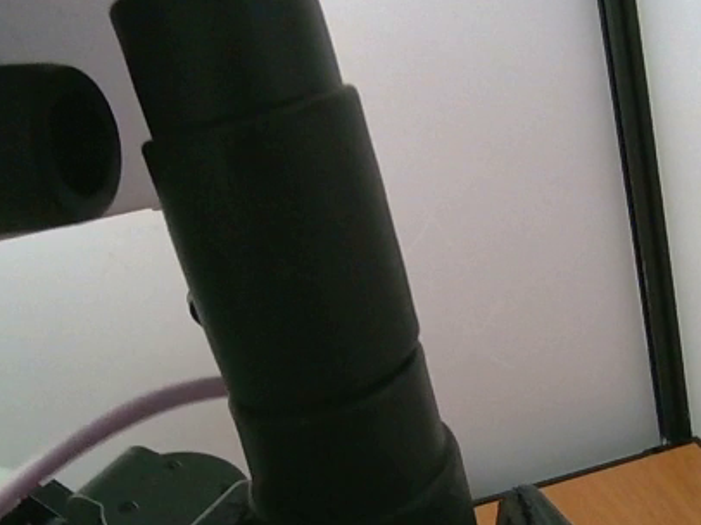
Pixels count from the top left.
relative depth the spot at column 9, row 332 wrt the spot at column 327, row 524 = 68.4 cm
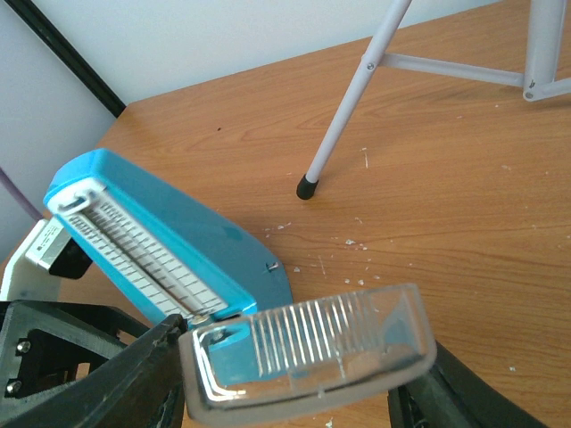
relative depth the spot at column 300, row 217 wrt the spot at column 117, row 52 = -36.7 cm
